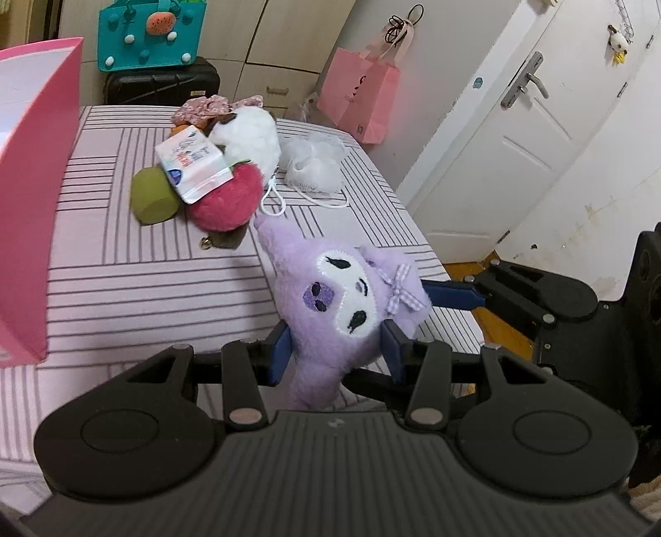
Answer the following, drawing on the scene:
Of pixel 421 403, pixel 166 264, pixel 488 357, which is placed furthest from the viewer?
pixel 166 264

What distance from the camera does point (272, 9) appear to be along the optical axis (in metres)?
0.811

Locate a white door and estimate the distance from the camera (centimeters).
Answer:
[517,136], 88.6 centimeters

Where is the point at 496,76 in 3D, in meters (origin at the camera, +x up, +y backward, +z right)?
(0.488, -0.654, 0.446)

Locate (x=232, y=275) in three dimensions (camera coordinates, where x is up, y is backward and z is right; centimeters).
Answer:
(-1.5, -22.5, -7.6)

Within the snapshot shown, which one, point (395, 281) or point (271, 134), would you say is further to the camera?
point (271, 134)

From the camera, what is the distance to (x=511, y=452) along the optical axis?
0.139ft

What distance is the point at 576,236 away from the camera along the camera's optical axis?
1.197 m

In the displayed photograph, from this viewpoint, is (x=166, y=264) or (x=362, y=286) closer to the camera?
(x=362, y=286)

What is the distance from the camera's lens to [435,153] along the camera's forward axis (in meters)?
0.842

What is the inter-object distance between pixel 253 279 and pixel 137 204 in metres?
0.109

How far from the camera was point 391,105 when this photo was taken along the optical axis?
0.862 m

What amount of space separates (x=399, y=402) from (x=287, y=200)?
0.230m

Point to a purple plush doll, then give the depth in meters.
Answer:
(331,298), 0.151 meters

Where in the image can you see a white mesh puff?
(316, 167)

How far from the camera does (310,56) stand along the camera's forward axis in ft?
3.479

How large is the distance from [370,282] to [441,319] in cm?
16.1

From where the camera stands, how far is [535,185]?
119.7cm

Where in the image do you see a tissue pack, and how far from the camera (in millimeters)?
[192,163], 200 millimeters

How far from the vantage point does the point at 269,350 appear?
0.369ft

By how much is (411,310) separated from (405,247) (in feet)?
0.580
